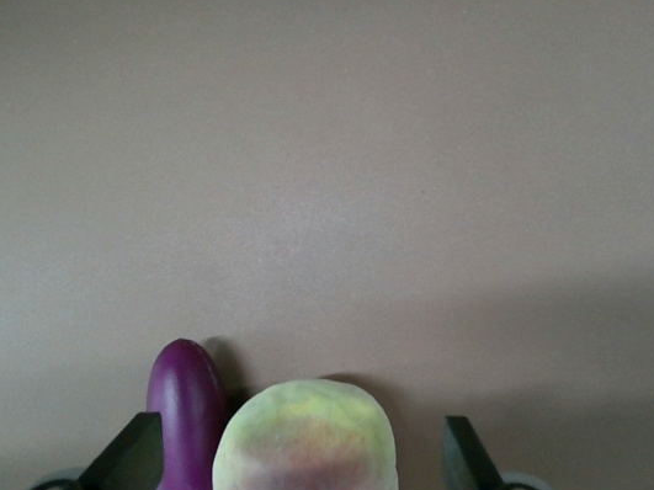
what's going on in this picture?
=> a purple eggplant and a yellow-green and reddish peach sit side by side on a plain greyish-brown surface, with two dark gripper fingers at the bottom edge.
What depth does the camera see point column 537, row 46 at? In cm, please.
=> Estimated at 20.8 cm.
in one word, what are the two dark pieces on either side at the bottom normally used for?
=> gripping
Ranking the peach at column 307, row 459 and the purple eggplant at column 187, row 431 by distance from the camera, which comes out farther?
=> The purple eggplant is farther.
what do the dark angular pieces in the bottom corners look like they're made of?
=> they look like hard dark plastic.
